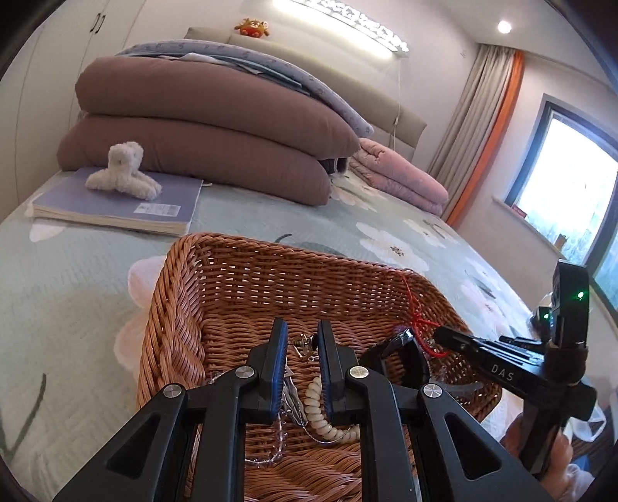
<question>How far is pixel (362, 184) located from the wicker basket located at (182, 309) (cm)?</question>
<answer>Estimated: 106.6 centimeters.</answer>
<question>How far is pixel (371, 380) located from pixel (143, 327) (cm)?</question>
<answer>Estimated: 17.1 centimeters.</answer>
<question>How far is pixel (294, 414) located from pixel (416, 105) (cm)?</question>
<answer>Estimated: 227.0 centimeters.</answer>
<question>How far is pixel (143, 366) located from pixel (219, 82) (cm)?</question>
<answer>Estimated: 44.0 centimeters.</answer>
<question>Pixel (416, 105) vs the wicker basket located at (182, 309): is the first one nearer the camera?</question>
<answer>No.</answer>
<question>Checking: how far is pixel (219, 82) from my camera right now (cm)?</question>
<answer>It's about 31.1 centimeters away.</answer>
